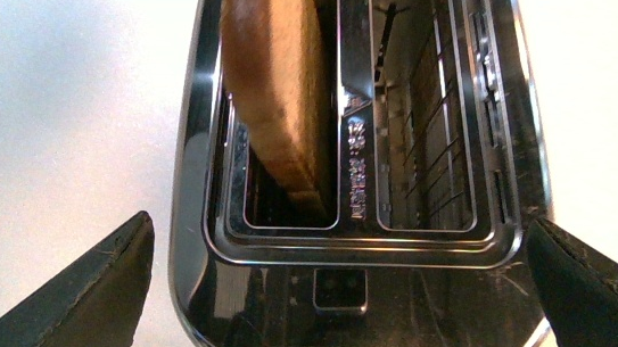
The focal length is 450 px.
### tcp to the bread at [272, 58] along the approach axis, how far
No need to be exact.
Around 0.08 m forward.

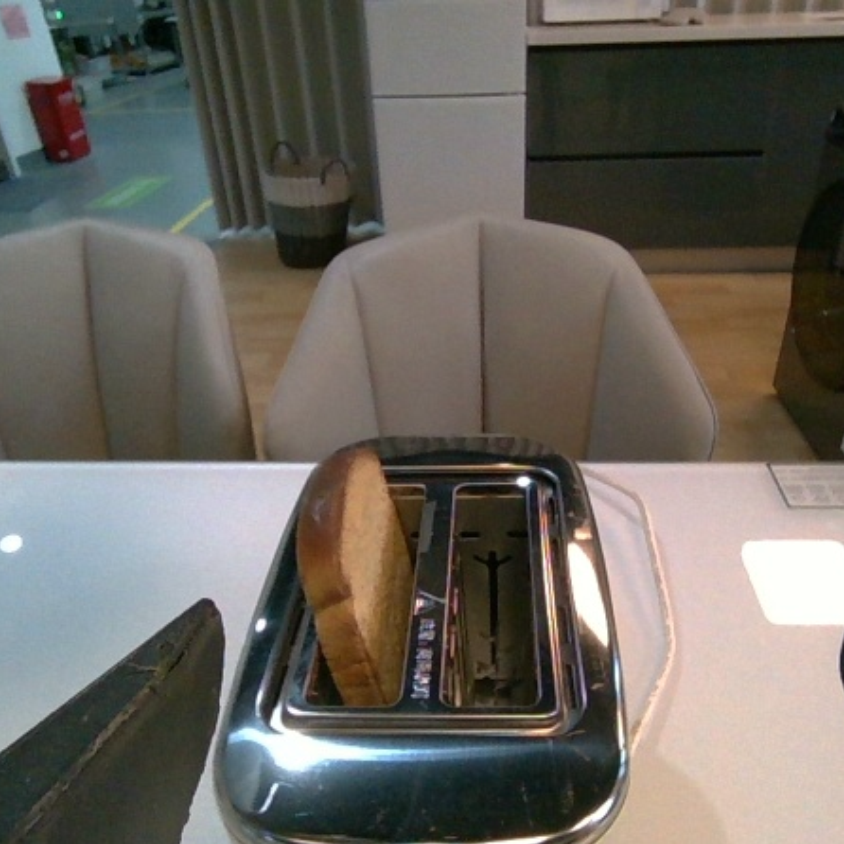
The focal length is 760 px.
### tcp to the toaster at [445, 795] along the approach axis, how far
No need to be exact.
Around 0.09 m forward.

